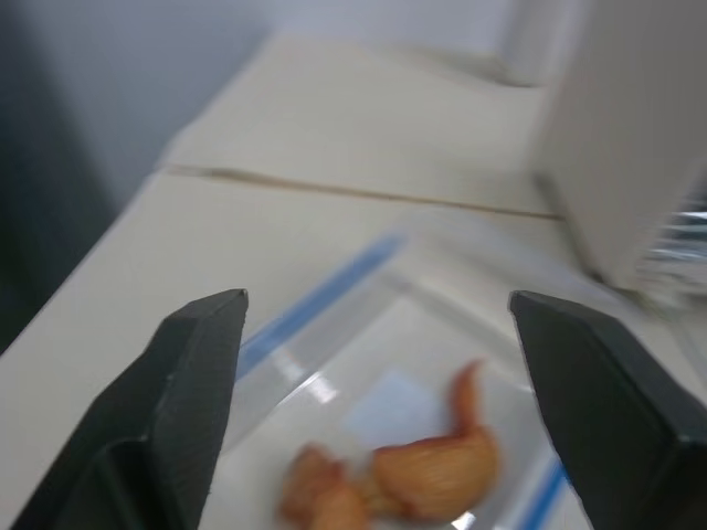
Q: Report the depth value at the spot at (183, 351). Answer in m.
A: 0.067 m
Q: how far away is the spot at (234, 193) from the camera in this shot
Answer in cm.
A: 37.4 cm
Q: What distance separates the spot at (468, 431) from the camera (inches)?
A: 8.6 in
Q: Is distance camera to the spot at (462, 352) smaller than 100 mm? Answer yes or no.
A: no
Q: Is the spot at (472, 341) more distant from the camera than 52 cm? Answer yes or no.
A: no
